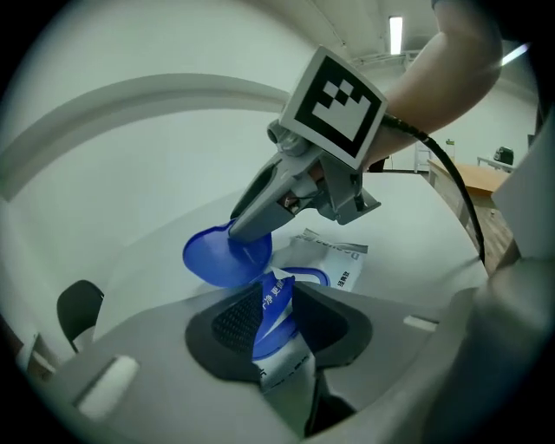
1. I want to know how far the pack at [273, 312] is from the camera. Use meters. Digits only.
0.103
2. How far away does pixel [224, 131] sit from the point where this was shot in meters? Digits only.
0.714
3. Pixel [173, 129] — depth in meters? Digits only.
0.498
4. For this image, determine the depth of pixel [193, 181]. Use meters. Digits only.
0.646
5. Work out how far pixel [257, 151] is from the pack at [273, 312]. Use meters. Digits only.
1.037
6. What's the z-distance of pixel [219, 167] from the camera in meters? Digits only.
0.746
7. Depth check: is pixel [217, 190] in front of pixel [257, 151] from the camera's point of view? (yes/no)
Yes.
